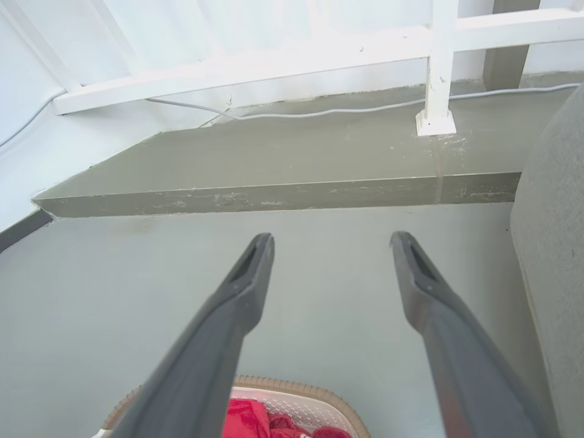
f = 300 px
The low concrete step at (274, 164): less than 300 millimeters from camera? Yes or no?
no
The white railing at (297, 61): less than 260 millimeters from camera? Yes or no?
no
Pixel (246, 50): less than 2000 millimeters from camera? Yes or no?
yes
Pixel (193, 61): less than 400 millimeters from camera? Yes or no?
no
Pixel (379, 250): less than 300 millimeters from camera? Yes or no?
no
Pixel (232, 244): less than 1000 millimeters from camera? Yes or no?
yes
